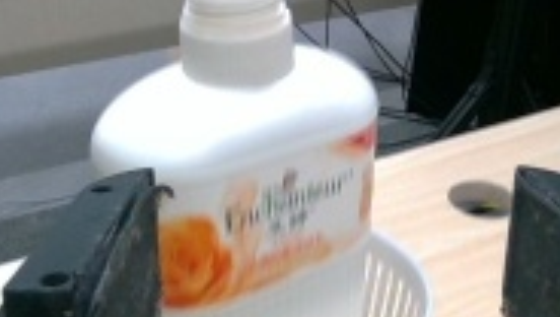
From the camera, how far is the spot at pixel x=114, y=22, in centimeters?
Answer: 158.3 cm
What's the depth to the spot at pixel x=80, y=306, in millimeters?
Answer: 71 mm
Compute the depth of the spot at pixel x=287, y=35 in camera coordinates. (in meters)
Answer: 0.199 m
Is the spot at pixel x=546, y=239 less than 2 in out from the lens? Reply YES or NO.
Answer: NO
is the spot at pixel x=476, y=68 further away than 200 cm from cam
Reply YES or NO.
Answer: NO
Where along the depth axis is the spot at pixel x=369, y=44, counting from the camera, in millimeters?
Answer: 1951 mm
